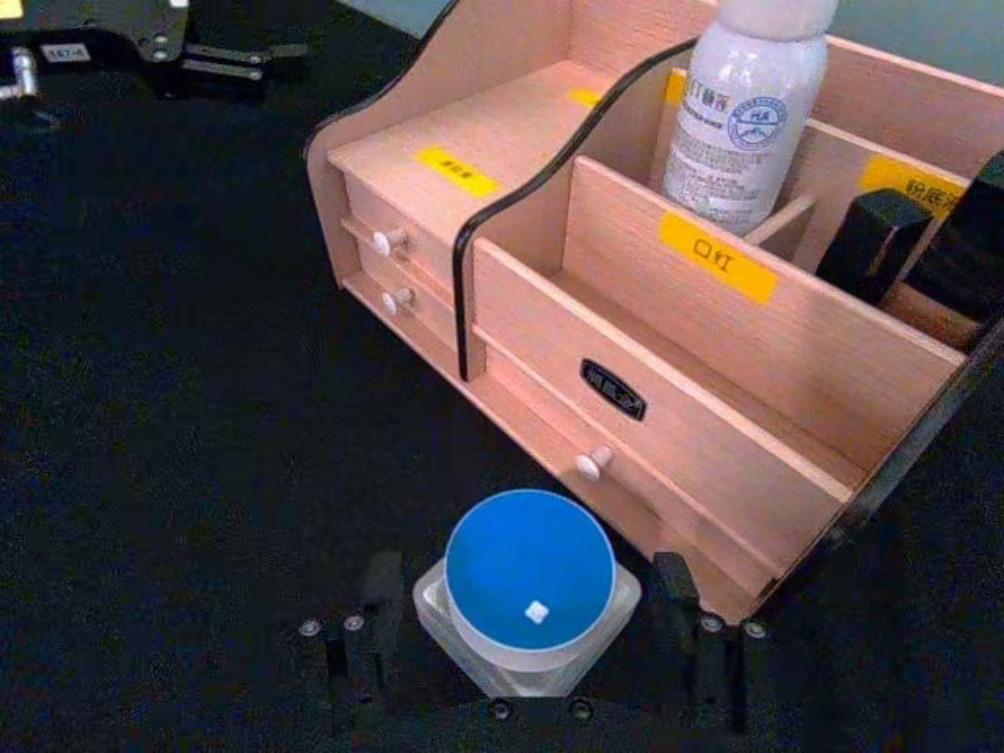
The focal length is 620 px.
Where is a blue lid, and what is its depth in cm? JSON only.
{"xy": [531, 568], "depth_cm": 19.2}
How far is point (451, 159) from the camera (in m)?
0.297
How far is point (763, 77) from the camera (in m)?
0.194
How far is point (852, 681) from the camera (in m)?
0.221
